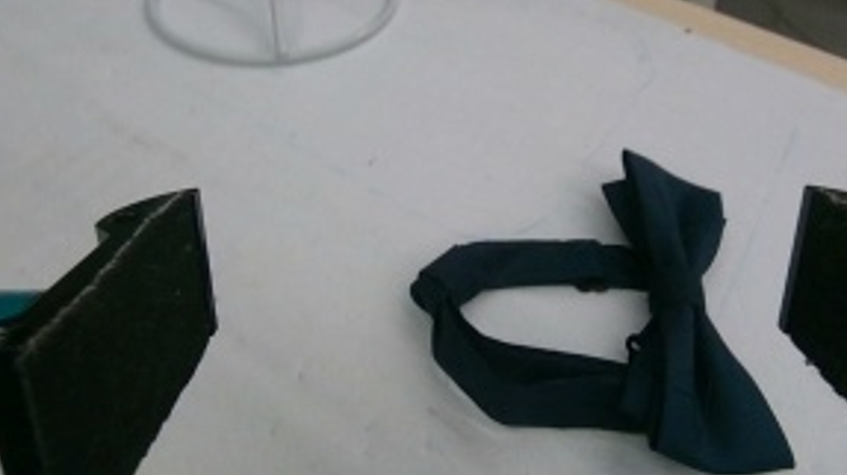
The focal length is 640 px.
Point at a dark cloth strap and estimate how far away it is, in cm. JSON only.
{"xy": [683, 396], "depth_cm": 18.6}
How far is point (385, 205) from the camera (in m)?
0.260
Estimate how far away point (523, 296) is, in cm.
23.3
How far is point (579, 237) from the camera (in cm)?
25.4
